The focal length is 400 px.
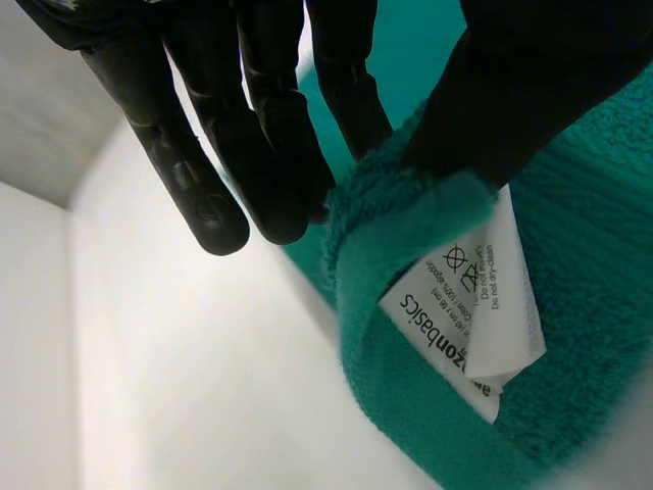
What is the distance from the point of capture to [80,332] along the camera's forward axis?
408 millimetres

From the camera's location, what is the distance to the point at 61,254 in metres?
0.518

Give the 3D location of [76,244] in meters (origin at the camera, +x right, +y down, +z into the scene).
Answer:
(-0.333, -0.005, 0.527)

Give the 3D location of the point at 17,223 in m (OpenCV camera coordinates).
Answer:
(-0.400, -0.033, 0.512)

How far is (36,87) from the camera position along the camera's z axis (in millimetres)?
549

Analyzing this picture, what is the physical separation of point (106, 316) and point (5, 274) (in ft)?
0.484

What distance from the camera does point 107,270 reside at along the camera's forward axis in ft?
1.373

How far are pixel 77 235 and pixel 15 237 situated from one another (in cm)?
6.9

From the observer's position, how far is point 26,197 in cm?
57.8

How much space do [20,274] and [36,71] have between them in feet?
0.962

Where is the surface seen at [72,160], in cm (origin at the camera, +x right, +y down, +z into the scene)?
(-39.5, -13.6, 61.7)

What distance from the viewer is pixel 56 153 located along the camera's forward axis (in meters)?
0.602

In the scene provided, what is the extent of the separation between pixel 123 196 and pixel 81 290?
0.118 meters

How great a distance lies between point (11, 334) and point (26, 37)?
39.8cm

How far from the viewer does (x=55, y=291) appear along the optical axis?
454mm

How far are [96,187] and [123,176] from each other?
3.86 inches

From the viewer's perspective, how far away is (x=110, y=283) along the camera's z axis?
1.311ft

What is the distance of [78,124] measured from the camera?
59.5 centimetres
